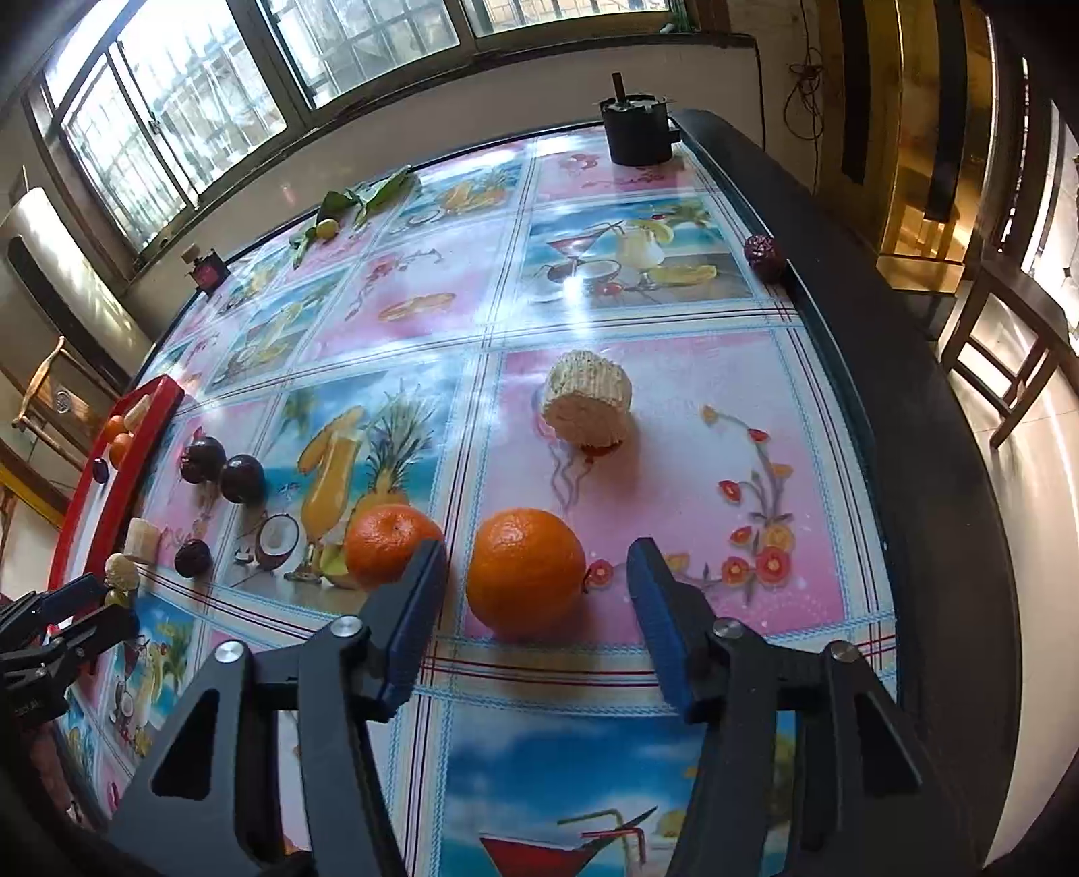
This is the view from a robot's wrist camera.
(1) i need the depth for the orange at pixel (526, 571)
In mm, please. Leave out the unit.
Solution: 101
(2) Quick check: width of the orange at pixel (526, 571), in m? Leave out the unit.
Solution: 0.031
